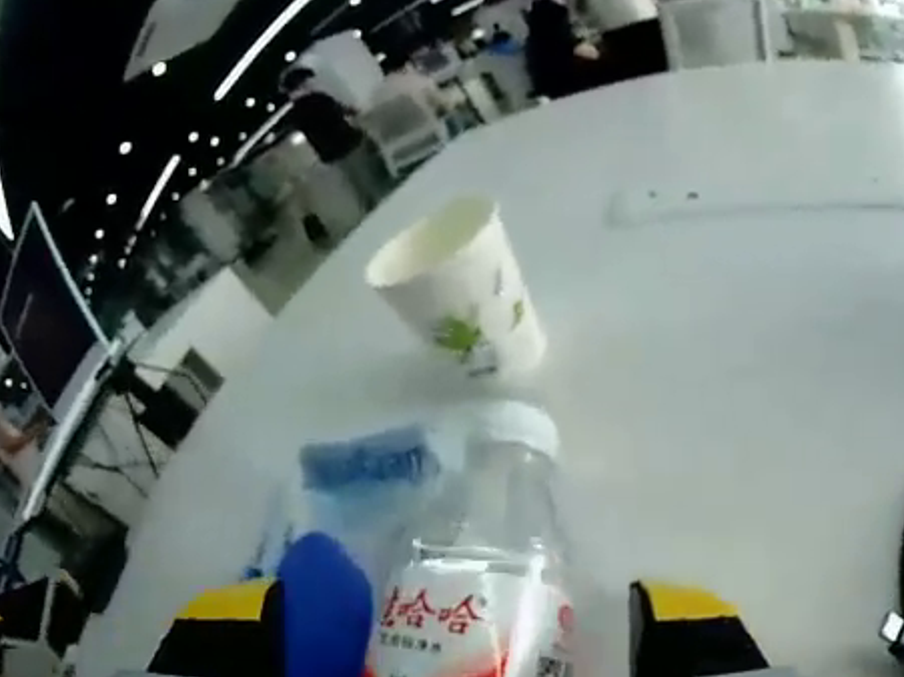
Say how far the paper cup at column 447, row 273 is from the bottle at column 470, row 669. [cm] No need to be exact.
14 centimetres
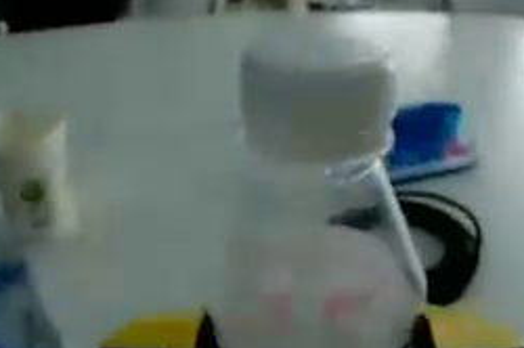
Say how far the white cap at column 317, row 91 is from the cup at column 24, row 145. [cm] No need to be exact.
23 centimetres
